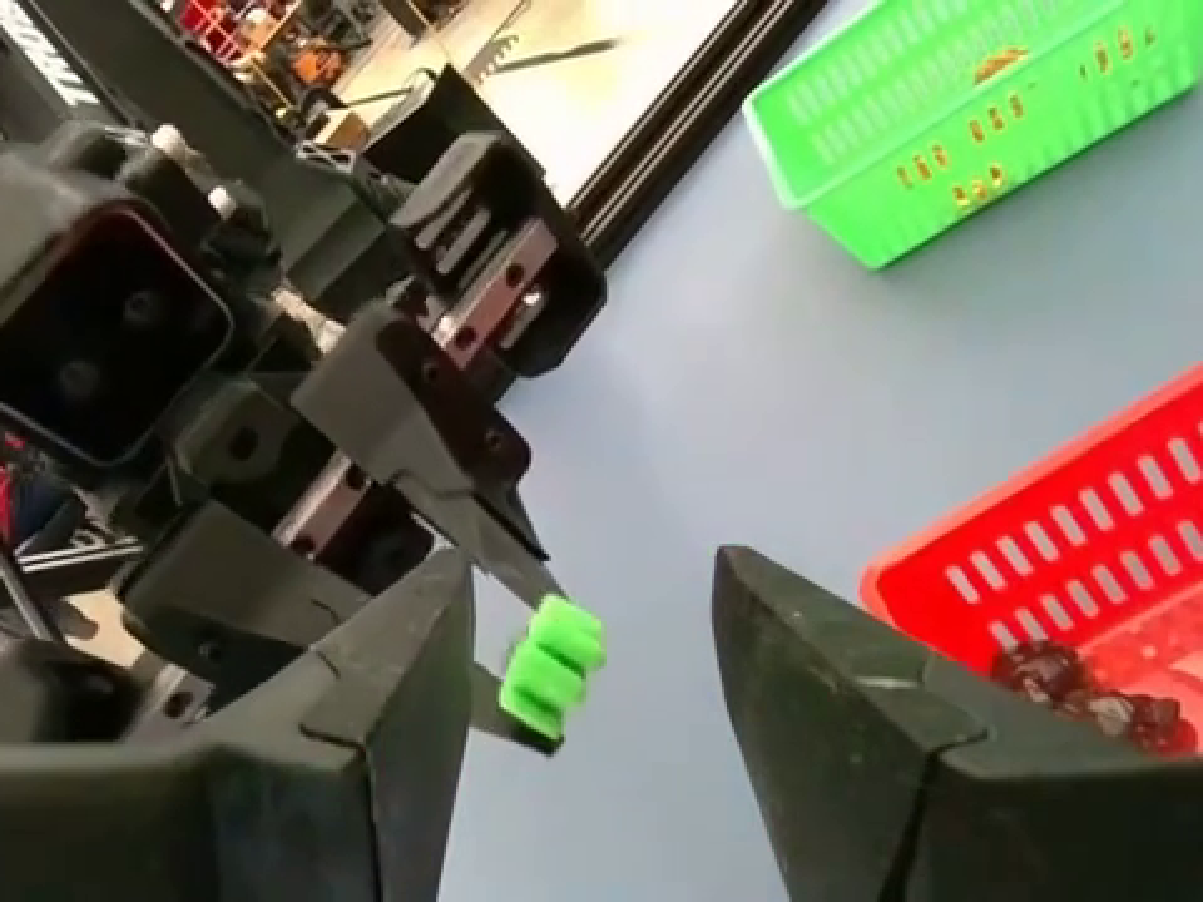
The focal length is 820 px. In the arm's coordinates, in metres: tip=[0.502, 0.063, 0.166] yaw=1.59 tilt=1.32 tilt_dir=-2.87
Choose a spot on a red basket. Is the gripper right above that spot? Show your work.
Red basket: at (1081, 682)
Where the gripper would land: below the picture
Error right in the picture ≈ 0.031 m
Error up in the picture ≈ 0.045 m
Picture right, in the arm's axes = (cos(yaw), sin(yaw)) = (cos(1.59), sin(1.59)) = (-0.019, 1.000)
Picture up, in the arm's axes = (-sin(yaw), cos(yaw)) = (-1.000, -0.019)
Move = error right × picture right + error up × picture up = 0.031 × (-0.019, 1.000) + 0.045 × (-1.000, -0.019) = (-0.046, 0.030) m
New position = tip + move = (0.502, 0.063) + (-0.046, 0.030) = (0.456, 0.093) m
Length of the move = √((-0.046)² + 0.030²) = 0.055 m
Lined up (within 0.02 m)? 0.055 ≥ 0.02, so no
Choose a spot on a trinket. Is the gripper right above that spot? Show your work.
Trinket: at (547, 675)
Where the gripper would land: below the picture
Error right in the picture ≈ -0.016 m
Error up in the picture ≈ -0.003 m
Picture right, in the arm's axes = (cos(yaw), sin(yaw)) = (cos(1.59), sin(1.59)) = (-0.019, 1.000)
Picture up, in the arm's axes = (-sin(yaw), cos(yaw)) = (-1.000, -0.019)
Move = error right × picture right + error up × picture up = -0.016 × (-0.019, 1.000) + (-0.003) × (-1.000, -0.019) = (0.003, -0.016) m
New position = tip + move = (0.502, 0.063) + (0.003, -0.016) = (0.505, 0.047) m
Length of the move = √(0.003² + (-0.016)²) = 0.016 m
Lined up (within 0.02 m)? 0.016 < 0.02, so yes
